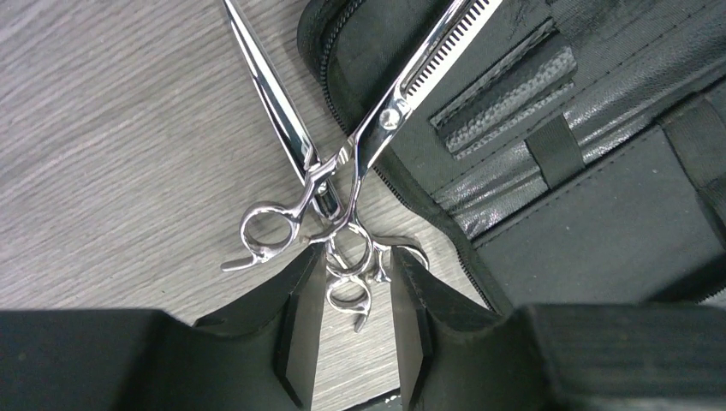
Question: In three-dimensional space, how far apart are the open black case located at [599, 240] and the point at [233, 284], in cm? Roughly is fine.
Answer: 18

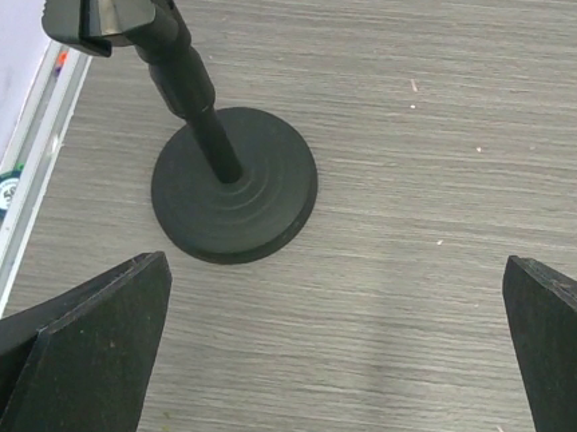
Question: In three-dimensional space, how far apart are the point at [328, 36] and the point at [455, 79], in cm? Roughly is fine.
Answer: 10

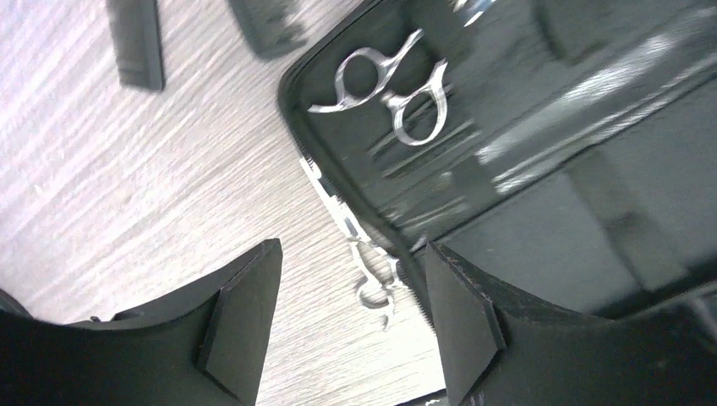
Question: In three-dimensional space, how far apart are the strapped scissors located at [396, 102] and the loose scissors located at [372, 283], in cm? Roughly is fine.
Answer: 12

